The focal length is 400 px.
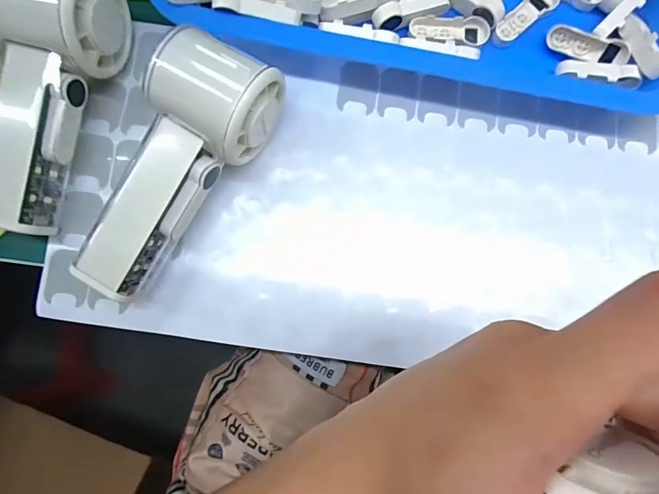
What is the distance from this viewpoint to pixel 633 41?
24.7 centimetres

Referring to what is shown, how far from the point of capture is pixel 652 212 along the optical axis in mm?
255

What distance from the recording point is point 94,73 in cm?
23.2

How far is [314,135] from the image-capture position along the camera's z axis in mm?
256

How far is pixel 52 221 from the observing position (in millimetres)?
237

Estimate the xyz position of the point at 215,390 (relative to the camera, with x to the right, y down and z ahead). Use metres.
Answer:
(-0.108, 0.136, 0.379)

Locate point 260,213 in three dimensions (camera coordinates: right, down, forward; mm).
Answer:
(-43, -21, 250)

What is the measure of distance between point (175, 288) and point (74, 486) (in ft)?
3.108

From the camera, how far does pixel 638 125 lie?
0.861 ft

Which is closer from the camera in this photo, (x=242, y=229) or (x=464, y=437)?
(x=464, y=437)

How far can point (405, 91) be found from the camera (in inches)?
10.23

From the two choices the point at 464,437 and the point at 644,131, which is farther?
the point at 644,131

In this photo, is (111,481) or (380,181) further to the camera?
(111,481)

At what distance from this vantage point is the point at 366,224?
0.254 metres

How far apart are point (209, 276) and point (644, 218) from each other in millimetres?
277

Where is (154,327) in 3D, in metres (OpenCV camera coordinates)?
(-0.105, 0.048, 0.240)

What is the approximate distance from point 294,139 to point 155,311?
5.35 inches

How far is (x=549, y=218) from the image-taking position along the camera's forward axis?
0.822 ft

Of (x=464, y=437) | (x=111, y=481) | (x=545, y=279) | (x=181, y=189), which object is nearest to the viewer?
(x=464, y=437)

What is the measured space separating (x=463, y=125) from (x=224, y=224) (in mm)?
165

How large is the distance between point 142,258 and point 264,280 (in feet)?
0.232

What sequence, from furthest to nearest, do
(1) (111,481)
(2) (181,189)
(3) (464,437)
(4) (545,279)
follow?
(1) (111,481)
(4) (545,279)
(2) (181,189)
(3) (464,437)

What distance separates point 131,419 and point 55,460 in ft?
0.766
